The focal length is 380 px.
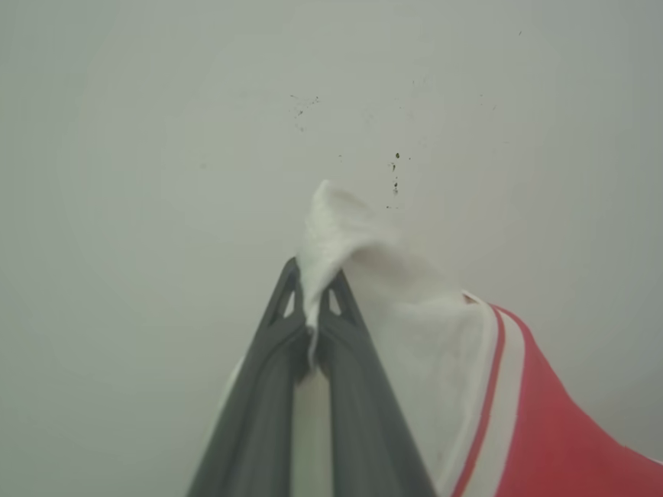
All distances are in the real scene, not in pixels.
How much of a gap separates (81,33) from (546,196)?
47.8 centimetres

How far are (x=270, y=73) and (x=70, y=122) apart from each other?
191 mm

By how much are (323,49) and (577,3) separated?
30.6 cm

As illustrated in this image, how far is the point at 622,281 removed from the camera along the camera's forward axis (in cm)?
37.7

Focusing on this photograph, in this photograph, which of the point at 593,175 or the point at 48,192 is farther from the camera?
the point at 593,175

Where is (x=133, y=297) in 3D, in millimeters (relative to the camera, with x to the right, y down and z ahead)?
(-179, 44, 337)

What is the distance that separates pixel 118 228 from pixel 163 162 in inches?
2.89

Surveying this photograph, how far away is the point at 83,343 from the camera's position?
1.091ft

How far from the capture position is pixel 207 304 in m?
0.34

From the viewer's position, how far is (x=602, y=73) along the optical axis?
39.6 centimetres

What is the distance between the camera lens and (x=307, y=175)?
36.2cm

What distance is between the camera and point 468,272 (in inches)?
14.52

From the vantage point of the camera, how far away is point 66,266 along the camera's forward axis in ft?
1.09

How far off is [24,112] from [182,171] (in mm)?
156

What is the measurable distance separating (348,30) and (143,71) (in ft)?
0.67

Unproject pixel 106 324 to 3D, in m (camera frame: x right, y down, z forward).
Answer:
(-0.202, 0.069, 0.334)

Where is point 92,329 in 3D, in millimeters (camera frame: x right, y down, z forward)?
(-214, 73, 333)

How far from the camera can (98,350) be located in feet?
1.09

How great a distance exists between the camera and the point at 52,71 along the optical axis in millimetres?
335
